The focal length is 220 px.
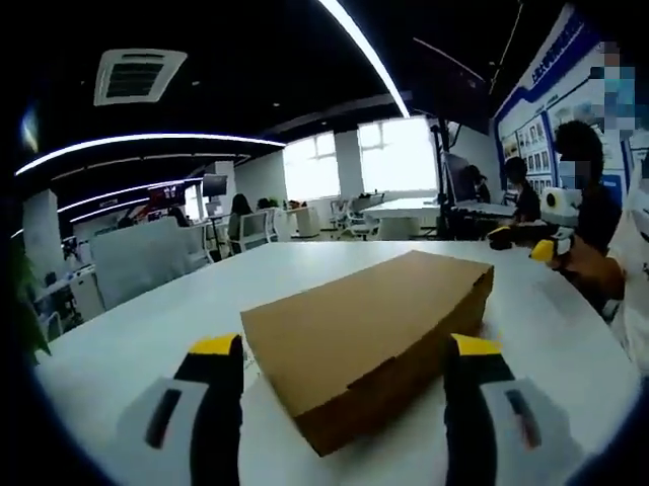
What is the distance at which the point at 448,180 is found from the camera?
0.811 m

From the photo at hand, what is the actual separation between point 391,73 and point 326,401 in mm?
3751

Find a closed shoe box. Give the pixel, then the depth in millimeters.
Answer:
(369, 339), 158 millimeters

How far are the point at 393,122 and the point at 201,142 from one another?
4505 mm

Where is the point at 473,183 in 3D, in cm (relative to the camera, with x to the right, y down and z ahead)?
(72.4, -33.7, 96.6)

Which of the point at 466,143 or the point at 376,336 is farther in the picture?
the point at 466,143

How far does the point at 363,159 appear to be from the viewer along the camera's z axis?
4.791 meters

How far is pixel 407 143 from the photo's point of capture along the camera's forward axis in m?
4.292

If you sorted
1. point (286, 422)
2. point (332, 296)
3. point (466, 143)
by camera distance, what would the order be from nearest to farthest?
point (286, 422) → point (332, 296) → point (466, 143)

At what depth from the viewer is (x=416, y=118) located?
4049mm

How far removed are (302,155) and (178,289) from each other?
216.35 inches

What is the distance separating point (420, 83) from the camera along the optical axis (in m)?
0.604

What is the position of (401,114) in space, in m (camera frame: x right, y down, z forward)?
(1.392, -2.985, 4.075)

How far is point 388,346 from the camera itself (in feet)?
0.477

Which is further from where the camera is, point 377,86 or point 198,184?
point 198,184

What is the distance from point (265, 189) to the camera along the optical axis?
584.3 cm

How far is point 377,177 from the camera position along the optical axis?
4774 millimetres

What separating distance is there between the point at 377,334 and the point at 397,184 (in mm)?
4880
